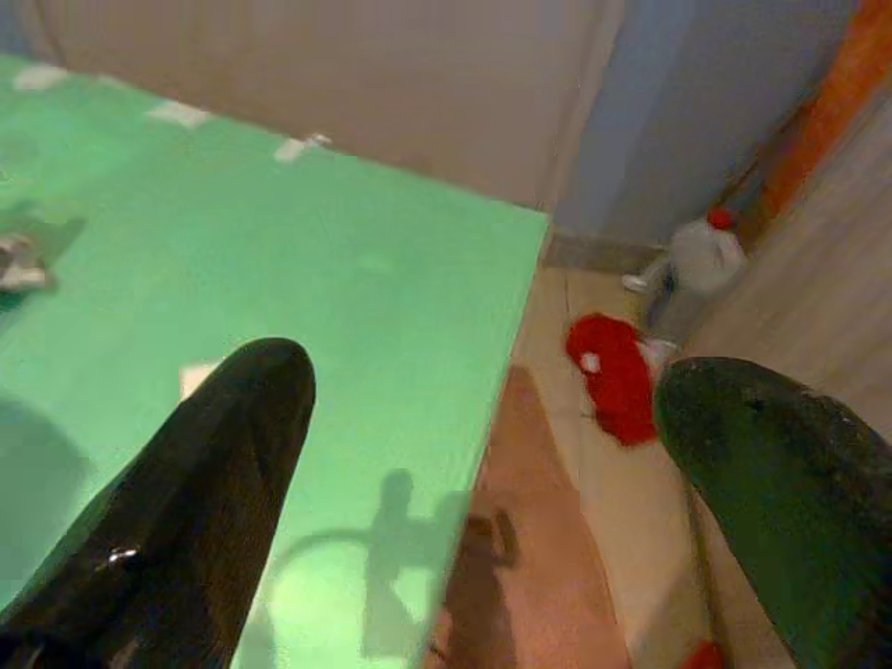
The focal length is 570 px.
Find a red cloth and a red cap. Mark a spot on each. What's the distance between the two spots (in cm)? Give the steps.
Red cloth: at (613, 374), depth ≈ 97.0 cm
Red cap: at (719, 218), depth ≈ 91.9 cm
Gap across the image ≈ 30.3 cm
Depth gap = 97.0 − 91.9 = 5.1 cm
Straight-line distance = √(gap across the image² + depth gap²) = √(30.3² + 5.1²) = 30.7 cm
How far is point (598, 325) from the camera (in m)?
1.026
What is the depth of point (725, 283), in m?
0.871
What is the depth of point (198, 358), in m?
0.350
